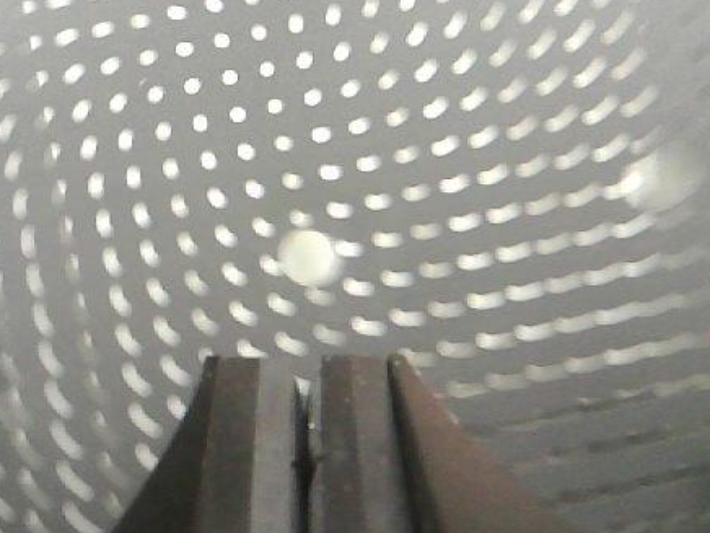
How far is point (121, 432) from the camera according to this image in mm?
319

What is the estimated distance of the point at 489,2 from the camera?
1.046ft

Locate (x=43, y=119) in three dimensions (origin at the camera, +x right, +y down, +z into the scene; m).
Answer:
(-0.125, -0.059, 0.315)

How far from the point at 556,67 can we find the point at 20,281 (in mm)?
229

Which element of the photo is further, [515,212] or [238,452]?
[515,212]

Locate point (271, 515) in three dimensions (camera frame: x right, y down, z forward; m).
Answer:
(-0.008, 0.025, 0.082)

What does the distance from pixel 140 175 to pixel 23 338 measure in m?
0.079

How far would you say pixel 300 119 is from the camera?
31.8 cm

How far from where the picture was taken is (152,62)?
316mm

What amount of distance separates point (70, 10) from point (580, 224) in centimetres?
22.1

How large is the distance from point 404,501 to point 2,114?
0.284 metres

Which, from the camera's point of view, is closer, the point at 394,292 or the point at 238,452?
the point at 238,452

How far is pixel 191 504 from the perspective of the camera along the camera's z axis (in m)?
0.083

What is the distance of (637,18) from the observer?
0.321 metres

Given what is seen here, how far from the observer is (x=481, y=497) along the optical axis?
0.265ft

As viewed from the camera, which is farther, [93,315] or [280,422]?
[93,315]

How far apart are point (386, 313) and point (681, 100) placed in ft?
0.466

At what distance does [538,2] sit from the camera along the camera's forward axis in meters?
0.320

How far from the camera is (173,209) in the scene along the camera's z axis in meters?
0.317

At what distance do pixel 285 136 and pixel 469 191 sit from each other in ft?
0.250

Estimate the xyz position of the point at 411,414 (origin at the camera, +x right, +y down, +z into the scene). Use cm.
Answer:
(0.7, 1.8, 9.9)
